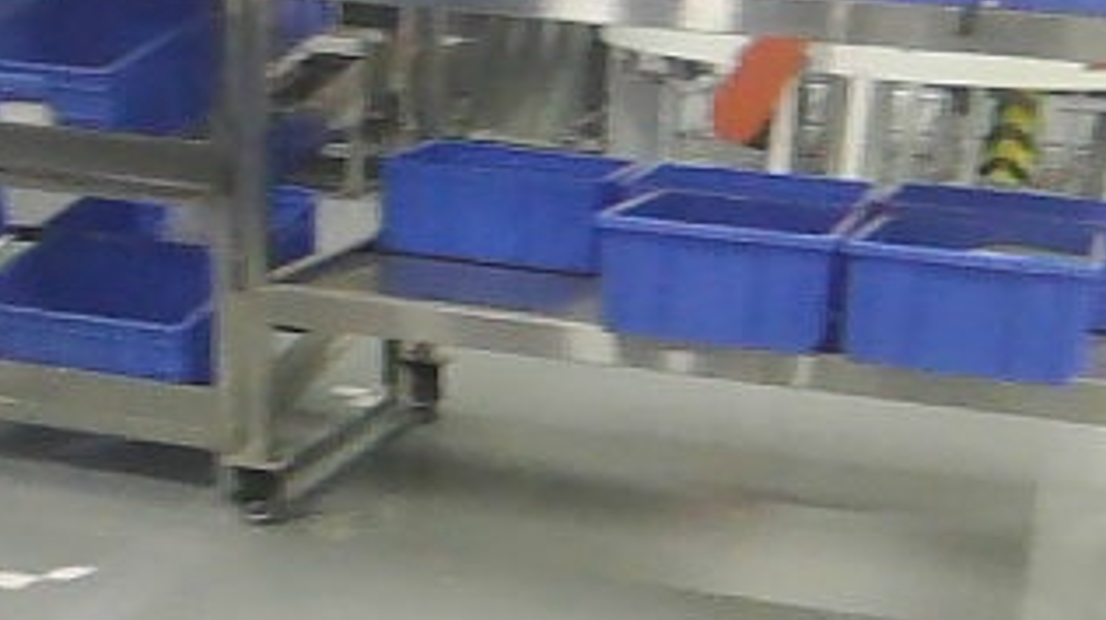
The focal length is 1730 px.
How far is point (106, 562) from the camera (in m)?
2.492
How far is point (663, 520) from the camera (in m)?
2.771
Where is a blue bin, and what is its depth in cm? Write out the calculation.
Position in the image: (701, 267)
Edge pixels: (603, 258), (837, 281)
Apparent size = sqrt((837 - 603)**2 + (281 - 258)**2) = 235 px
Actual size ~ 32.7 cm
Distance = focal length * actual size / apparent size = 1730 * 32.7 / 235 = 240.7 cm
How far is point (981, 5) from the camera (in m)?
2.331
